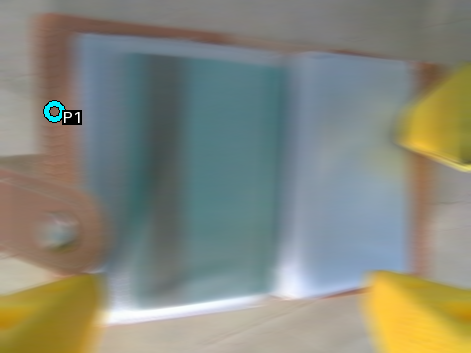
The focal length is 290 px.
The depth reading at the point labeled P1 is 0.088m.
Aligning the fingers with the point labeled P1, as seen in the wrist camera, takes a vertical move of 0.052m up.
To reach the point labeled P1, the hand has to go left.
